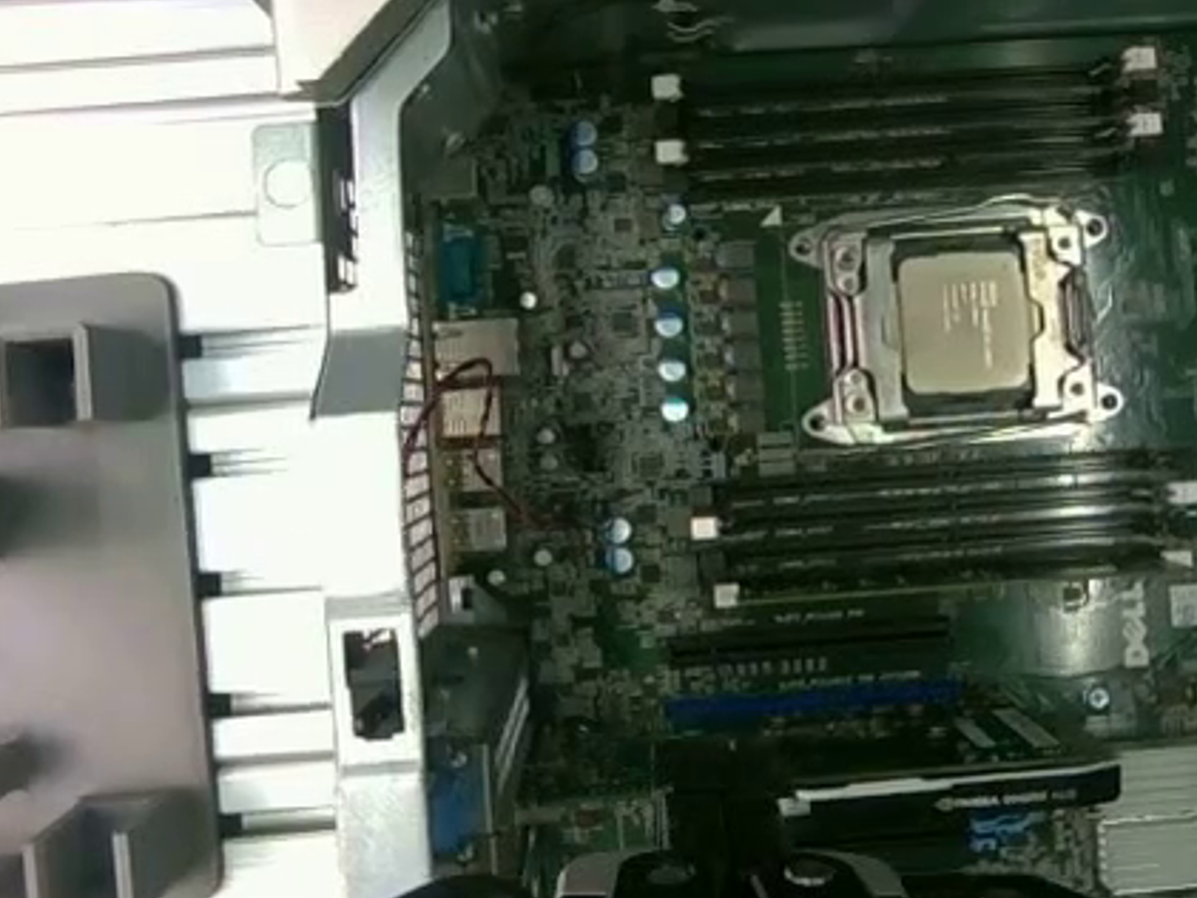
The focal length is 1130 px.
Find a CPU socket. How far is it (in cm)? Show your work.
Pixel: (956, 308)
Edge pixels: (829, 333), (1090, 312)
Apparent span = sqrt((1090 - 829)^2 + (333 - 312)^2) = 262 px
Physical span ≈ 8.3 cm
Distance = focal length * physical span / apparent span = 1130 * 8.3 / 262 = 35.8 cm
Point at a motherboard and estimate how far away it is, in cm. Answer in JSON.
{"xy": [914, 410], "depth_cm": 35.3}
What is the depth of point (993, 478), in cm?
35.6
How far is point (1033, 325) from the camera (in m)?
0.35
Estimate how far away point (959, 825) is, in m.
0.35
